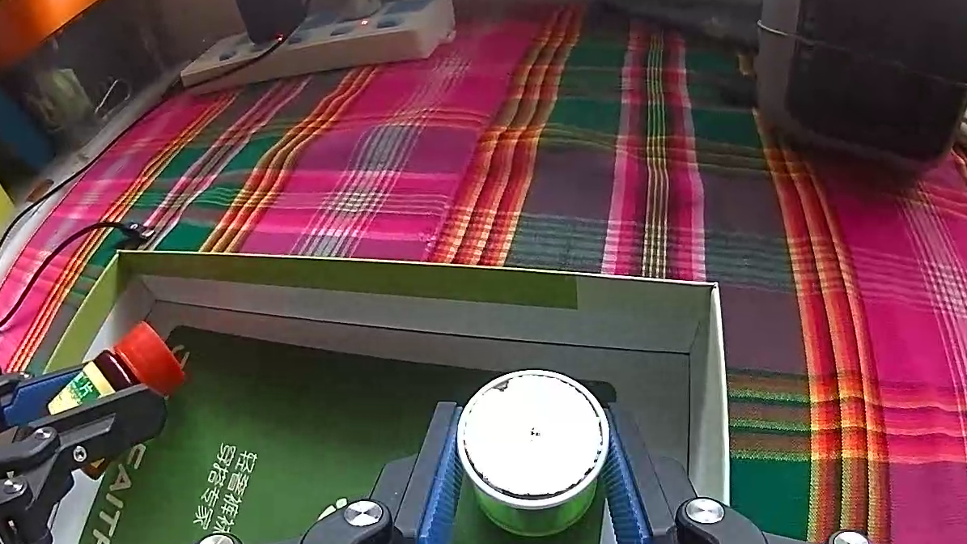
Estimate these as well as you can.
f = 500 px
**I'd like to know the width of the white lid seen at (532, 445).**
around 3.4 centimetres

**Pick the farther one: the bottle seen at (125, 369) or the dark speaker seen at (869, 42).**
the dark speaker

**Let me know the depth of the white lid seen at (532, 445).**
around 10.7 centimetres

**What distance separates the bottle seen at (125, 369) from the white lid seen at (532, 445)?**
around 13.9 centimetres

